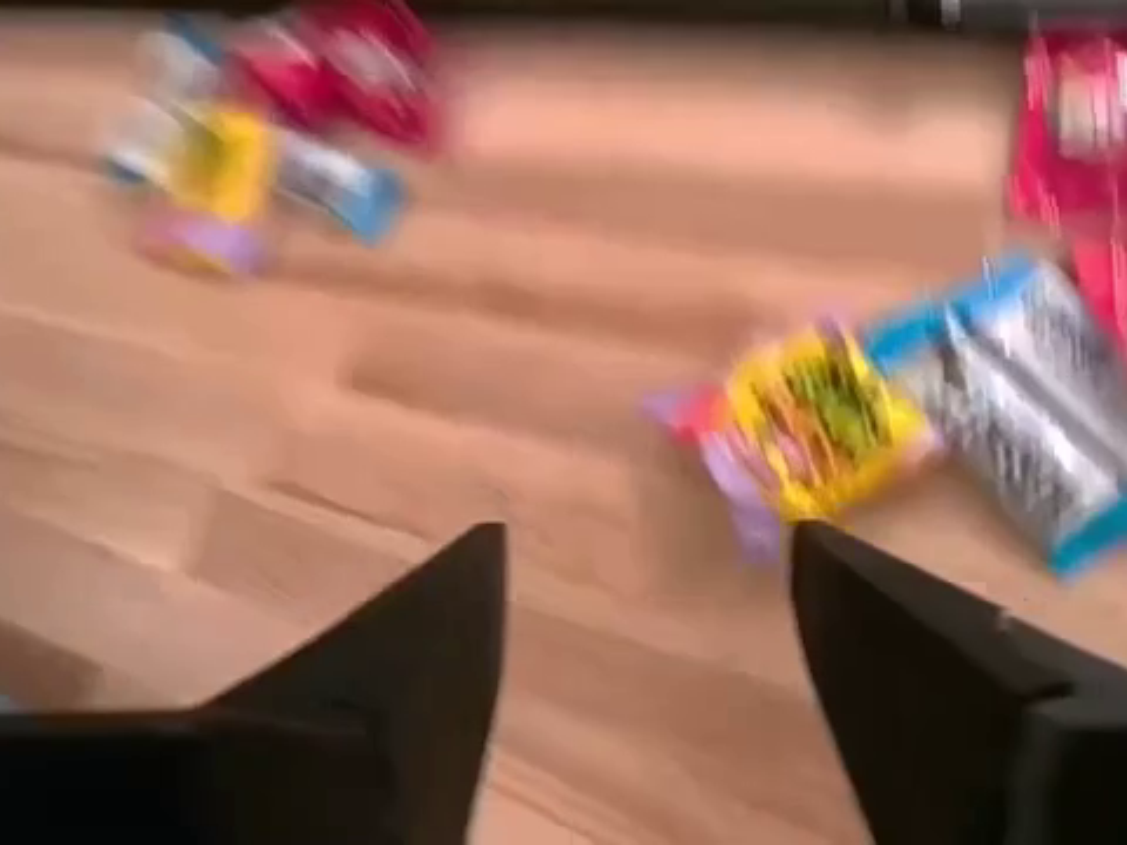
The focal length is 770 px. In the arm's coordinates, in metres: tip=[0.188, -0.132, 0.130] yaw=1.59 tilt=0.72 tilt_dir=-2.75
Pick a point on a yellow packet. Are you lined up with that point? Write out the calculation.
Yellow packet: at (827, 423)
Where the gripper would land, going straight down: (765, 614)
Error right in the image ≈ 0.025 m
Error up in the image ≈ 0.060 m
Image right, in the arm's axes = (cos(yaw), sin(yaw)) = (cos(1.59), sin(1.59)) = (-0.019, 1.000)
Image up, in the arm's axes = (-sin(yaw), cos(yaw)) = (-1.000, -0.019)
Move = error right × image right + error up × image up = 0.025 × (-0.019, 1.000) + 0.060 × (-1.000, -0.019) = (-0.060, 0.024) m
New position = tip + move = (0.188, -0.132) + (-0.060, 0.024) = (0.128, -0.108) m
Distance to move = √((-0.060)² + 0.024²) = 0.065 m
Lined up (within 0.02 m)? 0.065 ≥ 0.02, so no
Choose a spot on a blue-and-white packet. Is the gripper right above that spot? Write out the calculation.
Blue-and-white packet: at (1055, 423)
Where the gripper would land, going straight down: (765, 614)
Error right in the image ≈ 0.092 m
Error up in the image ≈ 0.054 m
Image right, in the arm's axes = (cos(yaw), sin(yaw)) = (cos(1.59), sin(1.59)) = (-0.019, 1.000)
Image up, in the arm's axes = (-sin(yaw), cos(yaw)) = (-1.000, -0.019)
Move = error right × image right + error up × image up = 0.092 × (-0.019, 1.000) + 0.054 × (-1.000, -0.019) = (-0.056, 0.091) m
New position = tip + move = (0.188, -0.132) + (-0.056, 0.091) = (0.132, -0.041) m
Distance to move = √((-0.056)² + 0.091²) = 0.107 m
Lined up (within 0.02 m)? 0.107 ≥ 0.02, so no
